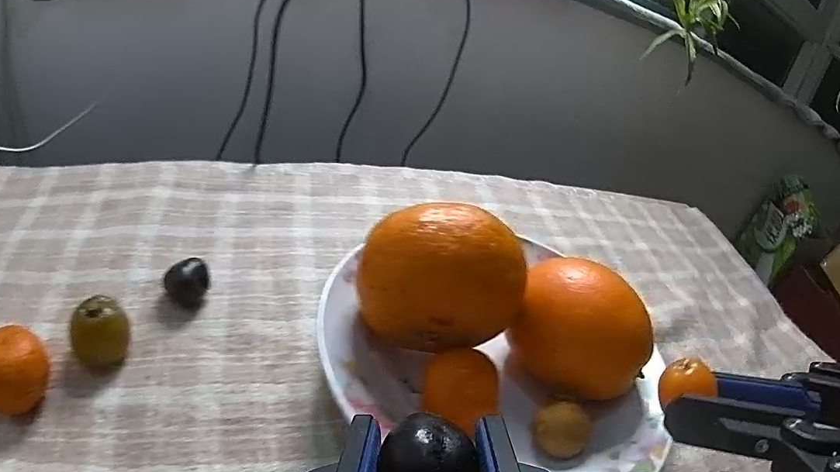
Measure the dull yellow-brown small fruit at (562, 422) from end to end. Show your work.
Physical size ≈ 2.5 cm
Opposite edges: (552, 456), (570, 401)
Size in pixels = √((570 - 552)² + (456 - 401)²) = 58 px
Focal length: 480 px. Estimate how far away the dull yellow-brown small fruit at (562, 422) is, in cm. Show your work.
Distance = focal length × physical size / size in pixels = 480 × 2.5 / 58 = 20.7 cm
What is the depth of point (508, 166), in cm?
56.5
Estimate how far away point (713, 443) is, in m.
0.14
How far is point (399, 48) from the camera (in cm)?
42.9
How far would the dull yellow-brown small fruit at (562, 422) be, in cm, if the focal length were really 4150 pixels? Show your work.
Distance = focal length × physical size / size in pixels = 4150 × 2.5 / 58 = 178.9 cm
